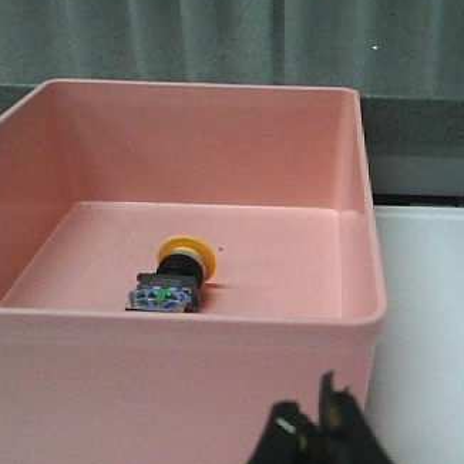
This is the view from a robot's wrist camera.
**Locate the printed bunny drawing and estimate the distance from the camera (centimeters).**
I don't see the printed bunny drawing anywhere in the frame.

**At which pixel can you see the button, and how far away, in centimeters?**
175,276, 41.8 cm

